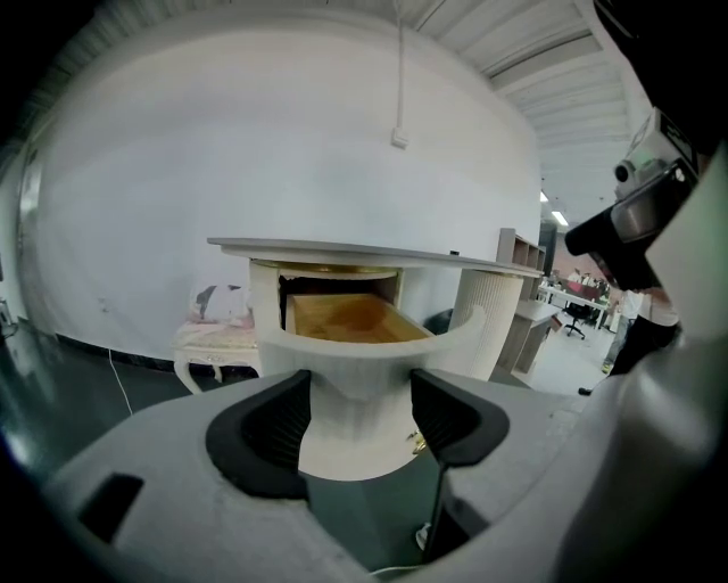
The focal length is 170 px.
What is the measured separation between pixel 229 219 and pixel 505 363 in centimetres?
197.7

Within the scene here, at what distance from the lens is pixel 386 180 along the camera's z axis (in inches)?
30.21

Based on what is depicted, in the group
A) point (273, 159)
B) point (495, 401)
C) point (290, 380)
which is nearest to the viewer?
point (495, 401)

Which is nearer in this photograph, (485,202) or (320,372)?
(320,372)

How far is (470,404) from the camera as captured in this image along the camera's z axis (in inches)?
2.00

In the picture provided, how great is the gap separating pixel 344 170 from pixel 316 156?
139 millimetres

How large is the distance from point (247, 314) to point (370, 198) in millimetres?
733

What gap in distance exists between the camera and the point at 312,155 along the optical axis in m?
0.633

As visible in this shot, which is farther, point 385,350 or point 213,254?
point 213,254

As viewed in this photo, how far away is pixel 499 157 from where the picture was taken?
38.26 inches

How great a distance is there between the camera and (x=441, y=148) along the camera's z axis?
2.656 ft

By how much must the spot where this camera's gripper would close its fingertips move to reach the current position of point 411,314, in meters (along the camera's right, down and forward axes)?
(0.280, 0.104, 0.912)

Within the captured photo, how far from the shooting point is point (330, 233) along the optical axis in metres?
0.755

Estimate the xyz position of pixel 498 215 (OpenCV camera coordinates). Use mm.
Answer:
(1065, -582, 1093)

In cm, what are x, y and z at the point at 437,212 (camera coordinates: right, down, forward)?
(42.5, -44.7, 90.4)

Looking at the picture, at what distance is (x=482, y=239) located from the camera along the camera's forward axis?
1.085 m

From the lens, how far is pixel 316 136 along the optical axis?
0.611 m

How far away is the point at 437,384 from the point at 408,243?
2.943ft

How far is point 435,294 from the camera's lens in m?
1.045

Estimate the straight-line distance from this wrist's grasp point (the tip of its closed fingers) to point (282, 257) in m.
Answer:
0.159

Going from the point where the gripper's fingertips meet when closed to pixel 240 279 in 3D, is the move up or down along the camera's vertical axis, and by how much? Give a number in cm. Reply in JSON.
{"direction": "up", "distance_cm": 9.4}

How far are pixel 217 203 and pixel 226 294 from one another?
39.8 cm

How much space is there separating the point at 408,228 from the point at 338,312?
706 mm

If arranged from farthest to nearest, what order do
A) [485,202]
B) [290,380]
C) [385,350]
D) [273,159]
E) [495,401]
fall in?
[485,202], [273,159], [385,350], [290,380], [495,401]

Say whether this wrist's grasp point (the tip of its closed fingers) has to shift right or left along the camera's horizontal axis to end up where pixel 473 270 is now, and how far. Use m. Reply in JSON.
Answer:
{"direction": "right", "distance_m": 0.449}

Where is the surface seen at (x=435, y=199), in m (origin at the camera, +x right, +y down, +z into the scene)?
(0.407, -0.513, 0.879)

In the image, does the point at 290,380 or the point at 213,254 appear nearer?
the point at 290,380
